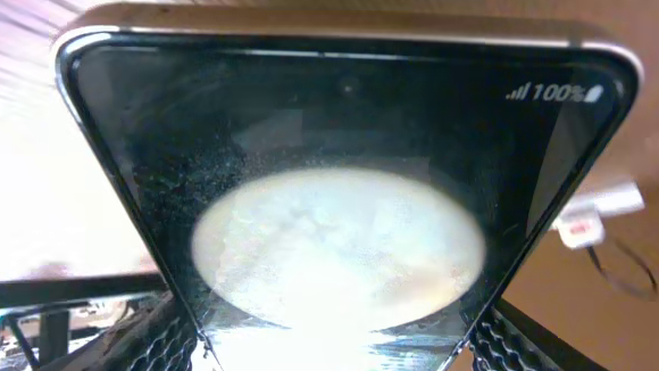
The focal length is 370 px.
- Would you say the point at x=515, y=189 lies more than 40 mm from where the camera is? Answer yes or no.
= yes
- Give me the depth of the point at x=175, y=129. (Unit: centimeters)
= 5.2
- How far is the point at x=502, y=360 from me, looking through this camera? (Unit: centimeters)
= 8.1
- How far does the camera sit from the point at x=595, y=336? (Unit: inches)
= 30.1
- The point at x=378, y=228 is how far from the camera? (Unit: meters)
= 0.067
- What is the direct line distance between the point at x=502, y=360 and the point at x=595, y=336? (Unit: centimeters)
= 90.8
